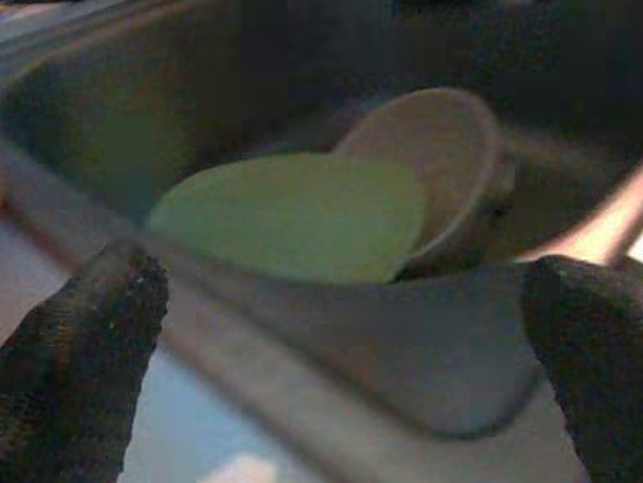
What's the z-distance of the beige bowl seen at (437, 153) from the camera in m?
0.47 m
If I'm looking through this camera, how far away is pixel (471, 255) in m?
0.41 m
Find which of pixel (285, 345) and pixel (565, 366) lies farther from the camera.
pixel (285, 345)
